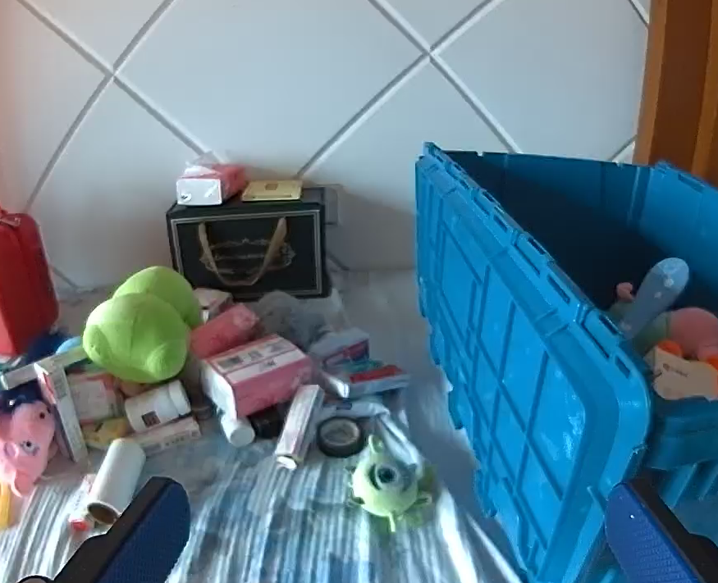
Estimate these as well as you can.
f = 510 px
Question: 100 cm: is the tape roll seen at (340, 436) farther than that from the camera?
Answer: No.

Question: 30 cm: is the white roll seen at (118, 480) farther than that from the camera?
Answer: Yes.

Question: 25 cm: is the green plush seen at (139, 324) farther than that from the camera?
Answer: Yes.

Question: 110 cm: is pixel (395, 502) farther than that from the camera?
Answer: No.

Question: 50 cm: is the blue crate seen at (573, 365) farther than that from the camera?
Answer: No.

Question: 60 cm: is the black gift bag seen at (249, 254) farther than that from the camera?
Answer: Yes.

